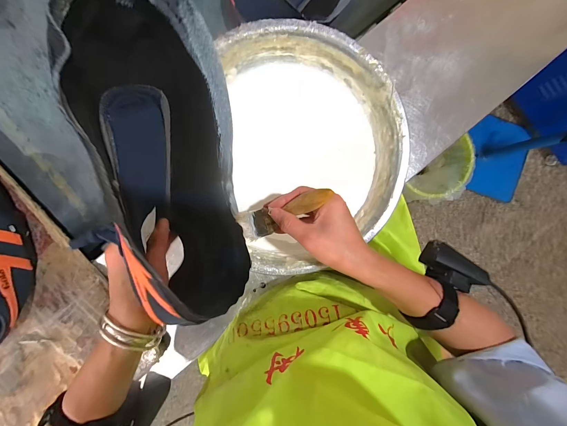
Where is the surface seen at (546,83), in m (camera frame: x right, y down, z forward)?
(0.985, -0.484, 0.965)

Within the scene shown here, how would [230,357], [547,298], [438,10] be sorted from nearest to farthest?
[230,357]
[438,10]
[547,298]

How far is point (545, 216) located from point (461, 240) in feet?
1.214

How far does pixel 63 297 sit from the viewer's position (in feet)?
1.378

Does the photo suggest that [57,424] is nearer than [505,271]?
Yes

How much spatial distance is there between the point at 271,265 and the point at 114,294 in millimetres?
185

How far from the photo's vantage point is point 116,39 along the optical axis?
16.1cm

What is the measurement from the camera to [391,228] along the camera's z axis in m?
0.444

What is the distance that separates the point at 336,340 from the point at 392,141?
10.92 inches

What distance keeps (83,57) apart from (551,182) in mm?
1647

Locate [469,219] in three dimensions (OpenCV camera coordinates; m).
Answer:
(0.826, 0.027, 1.148)

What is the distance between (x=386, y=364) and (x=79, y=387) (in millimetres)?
282

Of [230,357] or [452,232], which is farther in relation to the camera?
[452,232]

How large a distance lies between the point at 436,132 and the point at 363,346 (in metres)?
0.388

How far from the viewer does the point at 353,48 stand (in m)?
0.344

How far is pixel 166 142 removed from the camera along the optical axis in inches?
9.36

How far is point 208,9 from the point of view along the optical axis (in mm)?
460

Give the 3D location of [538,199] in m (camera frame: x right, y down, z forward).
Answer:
(1.110, -0.059, 1.123)

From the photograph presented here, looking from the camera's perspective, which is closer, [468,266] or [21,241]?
[468,266]

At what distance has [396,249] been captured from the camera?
433 mm

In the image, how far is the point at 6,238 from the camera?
376 mm

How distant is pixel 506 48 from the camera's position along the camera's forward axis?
0.473m

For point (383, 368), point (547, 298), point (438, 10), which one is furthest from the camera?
point (547, 298)
